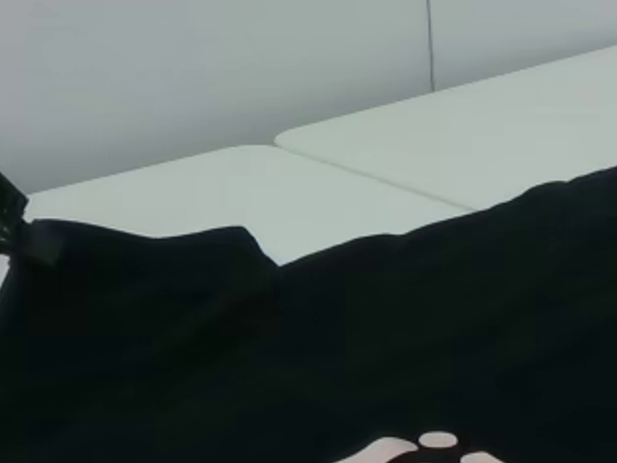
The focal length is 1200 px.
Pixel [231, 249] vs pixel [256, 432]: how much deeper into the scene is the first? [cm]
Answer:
16.3 cm.
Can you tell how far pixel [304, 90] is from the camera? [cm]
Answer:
93.6 cm.
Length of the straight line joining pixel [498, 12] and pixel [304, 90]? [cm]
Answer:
18.8 cm.
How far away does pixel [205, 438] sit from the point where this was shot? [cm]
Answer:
45.1 cm.
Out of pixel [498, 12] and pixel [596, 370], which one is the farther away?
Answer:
Pixel [498, 12].
